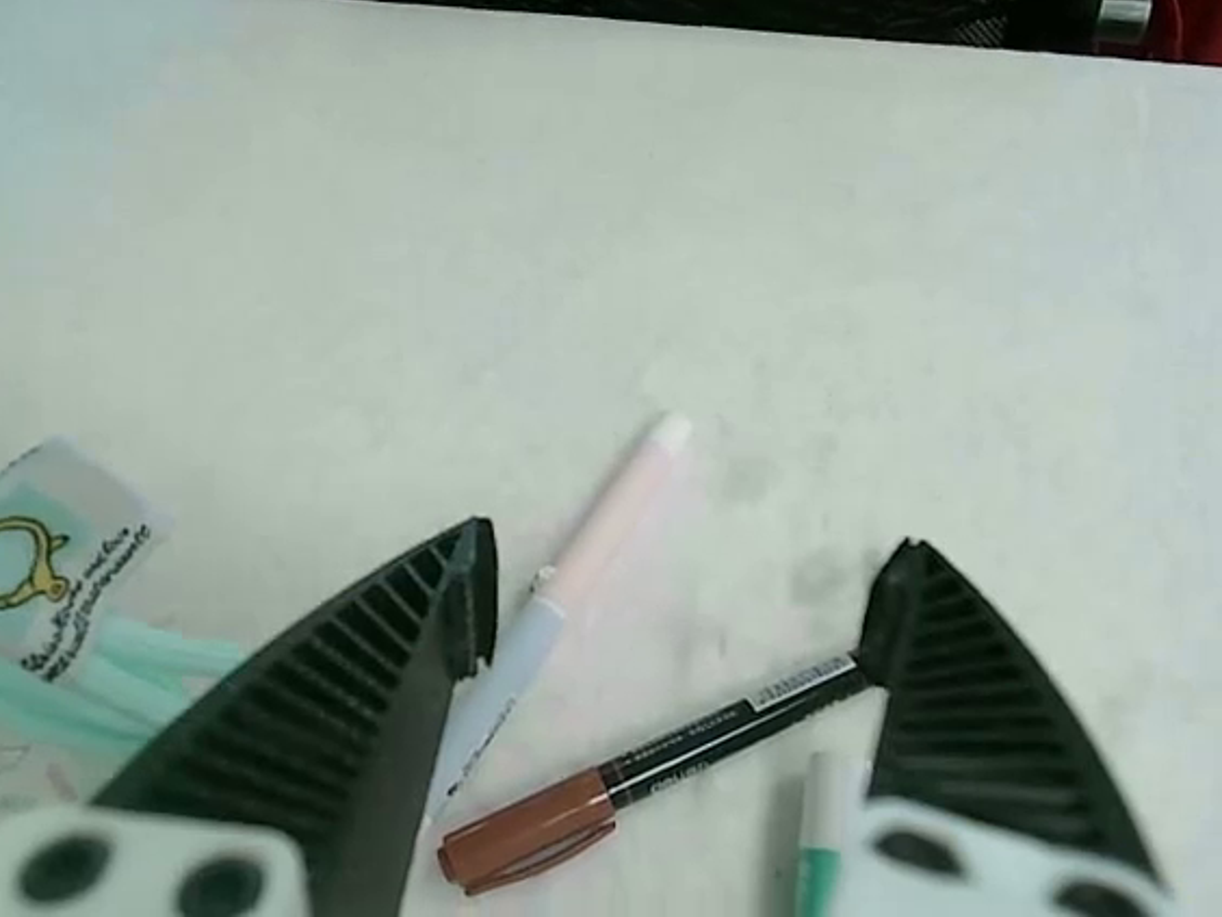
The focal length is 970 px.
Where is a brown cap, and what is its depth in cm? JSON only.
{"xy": [560, 820], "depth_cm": 22.2}
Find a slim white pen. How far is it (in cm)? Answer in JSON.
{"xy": [618, 514], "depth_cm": 27.5}
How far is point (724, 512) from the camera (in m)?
0.277
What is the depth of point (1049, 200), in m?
0.334
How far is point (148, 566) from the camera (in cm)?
27.8
